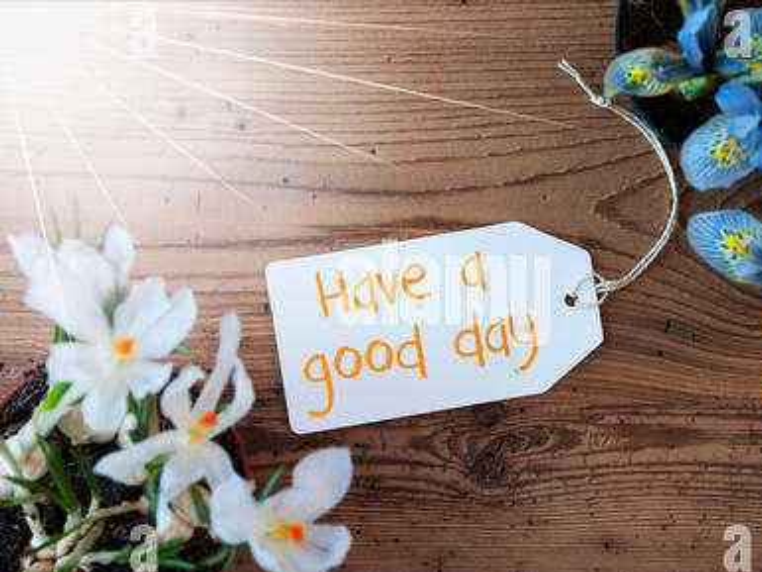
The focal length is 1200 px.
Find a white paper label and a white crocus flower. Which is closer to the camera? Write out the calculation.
White paper label: at (428, 325), depth: about 36.9 cm
White crocus flower: at (190, 428), depth: about 30.0 cm
Compare the depths: 30.0 < 36.9
Closer to the camera: white crocus flower
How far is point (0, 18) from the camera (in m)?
0.366
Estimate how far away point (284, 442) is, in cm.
36.5
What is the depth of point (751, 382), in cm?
37.1
